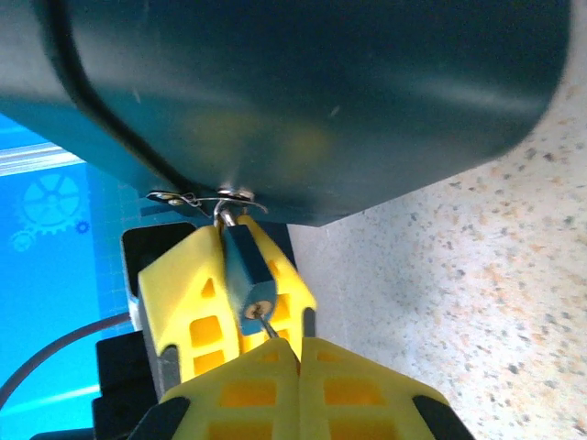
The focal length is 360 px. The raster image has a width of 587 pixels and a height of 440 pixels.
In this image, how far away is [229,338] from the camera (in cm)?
11.3

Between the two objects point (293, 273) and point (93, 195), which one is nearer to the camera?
point (293, 273)

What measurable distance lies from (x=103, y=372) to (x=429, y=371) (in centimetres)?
15.7

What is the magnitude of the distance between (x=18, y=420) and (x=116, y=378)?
0.750 m

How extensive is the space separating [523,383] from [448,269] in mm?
48

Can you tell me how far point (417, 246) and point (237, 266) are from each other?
105 millimetres

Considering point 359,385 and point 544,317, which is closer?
point 359,385

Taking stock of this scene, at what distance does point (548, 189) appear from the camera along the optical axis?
93 mm

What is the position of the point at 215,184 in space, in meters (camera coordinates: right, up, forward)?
(-0.023, 0.011, 0.105)

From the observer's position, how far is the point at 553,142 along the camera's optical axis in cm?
8.9

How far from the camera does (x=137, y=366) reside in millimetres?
153

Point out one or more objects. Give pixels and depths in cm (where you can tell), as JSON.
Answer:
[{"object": "small padlock", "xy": [246, 271], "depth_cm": 9.7}, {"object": "tin", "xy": [303, 92]}, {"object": "key", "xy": [267, 327], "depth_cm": 10.6}]

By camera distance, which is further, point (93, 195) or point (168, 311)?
point (93, 195)

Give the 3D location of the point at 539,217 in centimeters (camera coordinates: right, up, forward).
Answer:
(6.7, 0.2, 9.7)

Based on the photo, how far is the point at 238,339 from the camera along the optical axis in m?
0.116

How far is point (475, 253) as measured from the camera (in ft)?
0.424

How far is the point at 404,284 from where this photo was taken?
0.198 m

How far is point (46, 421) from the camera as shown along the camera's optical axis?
2.202ft
